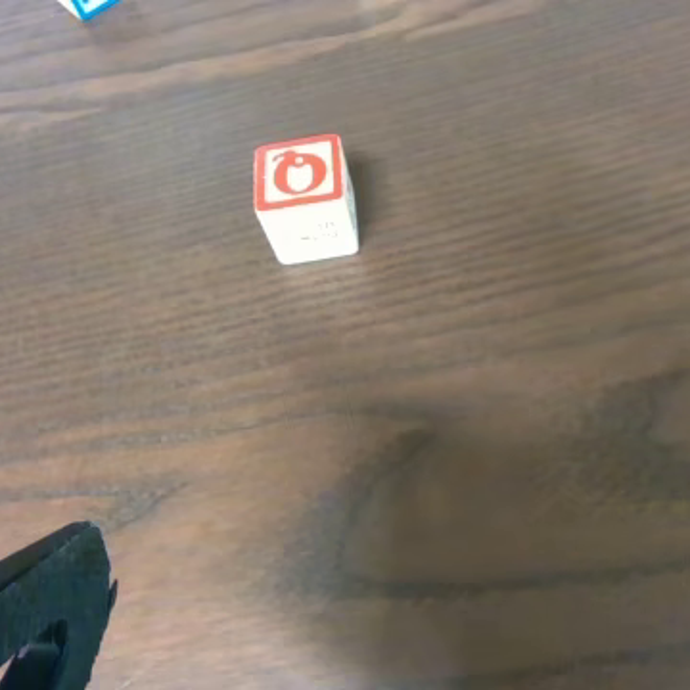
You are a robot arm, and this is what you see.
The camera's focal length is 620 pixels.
Q1. What's the minimum gripper opening that fits around the block at column 301, row 179? Give it in mm. Digits only.
A1. 32

Q2. What depth does the camera see the block at column 301, row 179 at? Give it in mm. Digits only.
A2. 206

